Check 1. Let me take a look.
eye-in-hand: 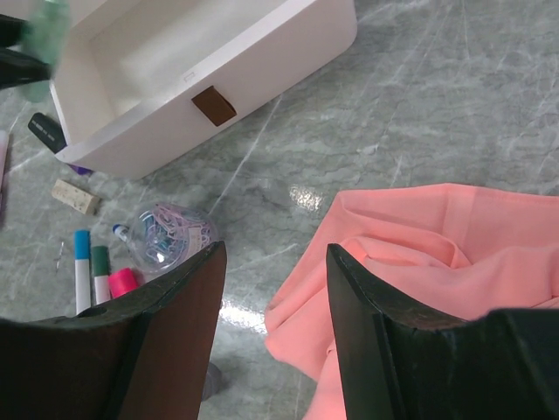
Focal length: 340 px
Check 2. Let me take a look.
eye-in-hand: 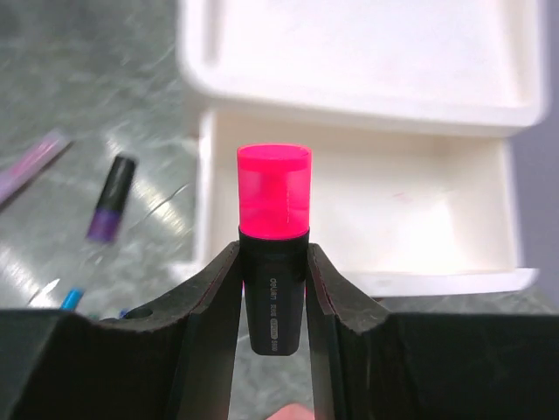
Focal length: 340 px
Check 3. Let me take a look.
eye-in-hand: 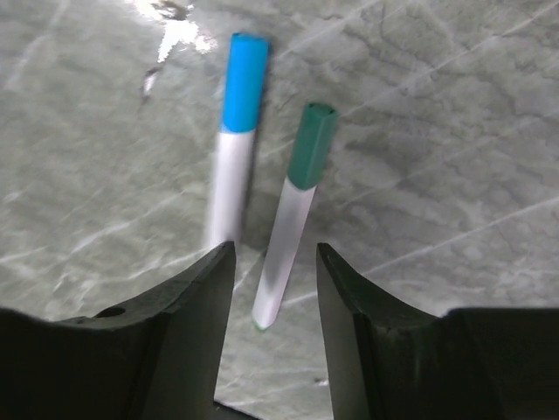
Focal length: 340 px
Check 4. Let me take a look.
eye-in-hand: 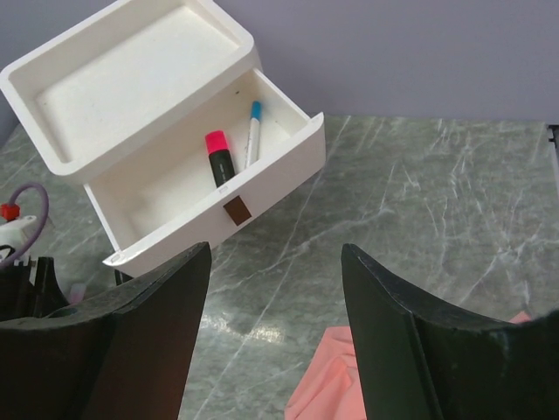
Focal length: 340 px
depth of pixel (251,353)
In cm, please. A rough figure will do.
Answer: 48 cm from the camera.
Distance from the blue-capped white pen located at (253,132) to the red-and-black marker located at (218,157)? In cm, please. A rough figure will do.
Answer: About 6 cm, straight-line.
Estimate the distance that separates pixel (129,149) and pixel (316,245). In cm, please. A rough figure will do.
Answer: Approximately 30 cm.
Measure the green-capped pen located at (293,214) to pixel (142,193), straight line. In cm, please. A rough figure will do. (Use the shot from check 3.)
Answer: Approximately 7 cm.
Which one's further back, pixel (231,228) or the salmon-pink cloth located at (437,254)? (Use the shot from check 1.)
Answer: Pixel (231,228), I'd say.
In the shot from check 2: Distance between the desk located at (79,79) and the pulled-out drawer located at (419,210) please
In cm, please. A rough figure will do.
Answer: Just about 43 cm.
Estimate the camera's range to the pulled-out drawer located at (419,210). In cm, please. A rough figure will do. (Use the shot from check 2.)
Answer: I'd say 32 cm.
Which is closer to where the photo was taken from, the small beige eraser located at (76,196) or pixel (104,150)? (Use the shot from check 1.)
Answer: pixel (104,150)
